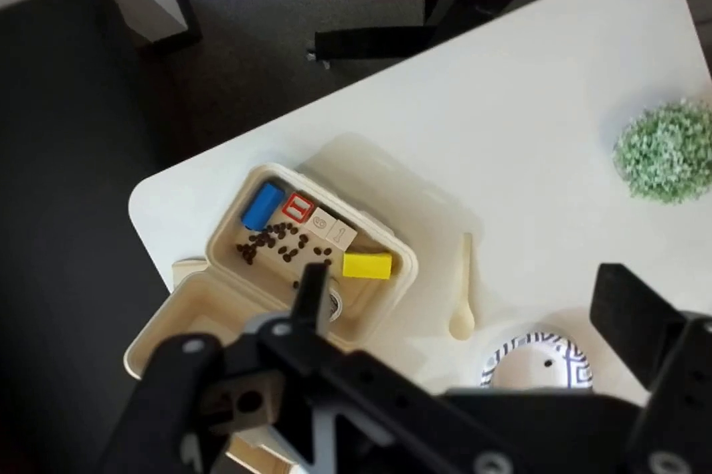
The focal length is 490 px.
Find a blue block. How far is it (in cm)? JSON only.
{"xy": [262, 206], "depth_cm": 61.2}
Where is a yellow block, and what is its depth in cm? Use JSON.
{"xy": [367, 265], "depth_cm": 61.9}
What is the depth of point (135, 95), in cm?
86.7
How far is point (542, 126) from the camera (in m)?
0.633
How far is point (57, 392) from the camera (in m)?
0.926
